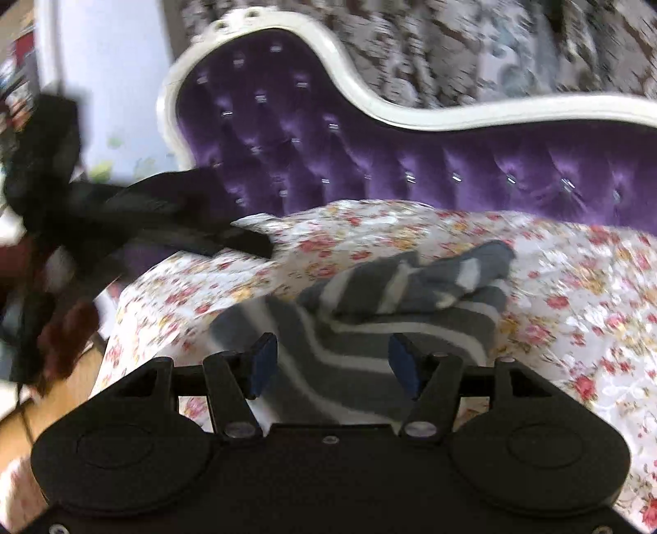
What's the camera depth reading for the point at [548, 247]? 301 mm
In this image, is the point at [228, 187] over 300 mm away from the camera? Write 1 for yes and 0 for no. 1
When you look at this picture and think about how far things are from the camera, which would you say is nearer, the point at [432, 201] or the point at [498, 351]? the point at [498, 351]
